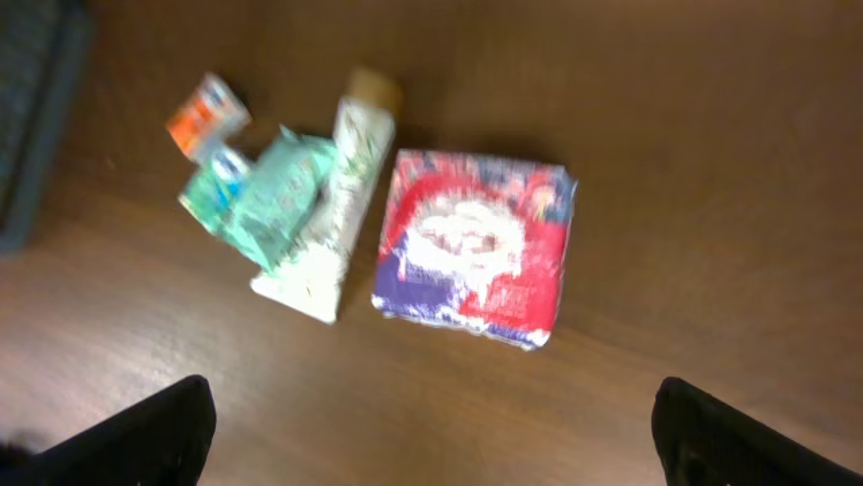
Prompt: Would the white leaf-printed tube have to shift left in the image to move horizontally toward the red-and-purple pack?
1. yes
2. no
Response: 2

Prompt: To pass between the red-and-purple pack and the white leaf-printed tube without going around either, which side of the white leaf-printed tube should the fingers skim past, left or right?
1. right
2. left
Response: 1

